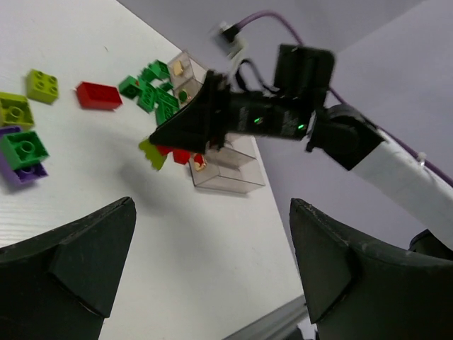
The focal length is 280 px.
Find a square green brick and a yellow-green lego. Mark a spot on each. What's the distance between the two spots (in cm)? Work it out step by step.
Square green brick: at (23, 149), depth ≈ 28.9 cm
Yellow-green lego: at (41, 84), depth ≈ 34.8 cm
Difference across the image ≈ 8.9 cm
Depth difference = 34.8 - 28.9 = 5.9 cm
Total distance = sqrt(difference across the image^2 + depth difference^2) = sqrt(8.9^2 + 5.9^2) = 10.7 cm
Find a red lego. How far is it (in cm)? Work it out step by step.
Pixel: (95, 95)
Opposite edges: (76, 93), (121, 99)
Apparent span = sqrt((121 - 76)^2 + (99 - 93)^2) = 45 px
Actual span ≈ 6.6 cm
Distance = focal length * actual span / apparent span = 280 * 6.6 / 45 = 41.1 cm
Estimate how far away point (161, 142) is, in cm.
37.1
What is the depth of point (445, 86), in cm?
74.9
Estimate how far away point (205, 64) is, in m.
0.848
